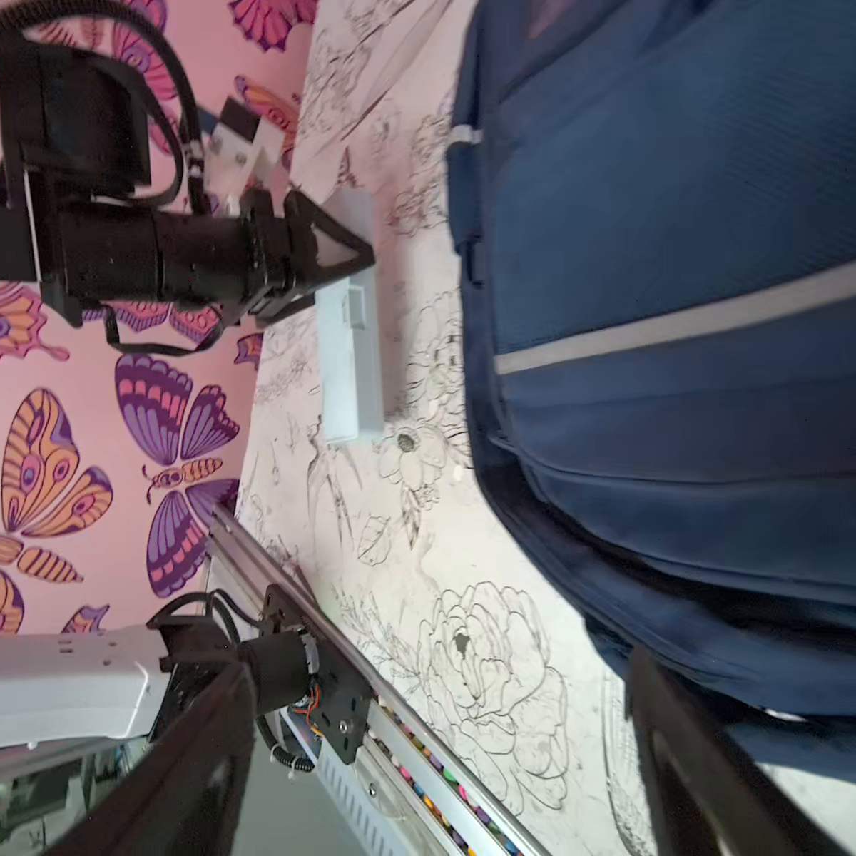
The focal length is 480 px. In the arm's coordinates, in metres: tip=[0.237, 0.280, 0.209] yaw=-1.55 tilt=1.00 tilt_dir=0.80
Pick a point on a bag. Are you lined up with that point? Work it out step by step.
Bag: pixel (795, 215)
Going straight down, the gripper lands at: (657, 611)
Error right in the image ≈ 0.053 m
Error up in the image ≈ 0.110 m
Image right, in the arm's axes = (cos(yaw), sin(yaw)) = (cos(-1.55), sin(-1.55)) = (0.021, -1.000)
Image up, in the arm's axes = (-sin(yaw), cos(yaw)) = (1.000, 0.021)
Move = error right × image right + error up × image up = 0.053 × (0.021, -1.000) + 0.110 × (1.000, 0.021) = (0.111, -0.051) m
New position = tip + move = (0.237, 0.280) + (0.111, -0.051) = (0.348, 0.229) m
Distance to move = √(0.111² + (-0.051)²) = 0.122 m
Lined up (within 0.02 m)? 0.122 ≥ 0.02, so no
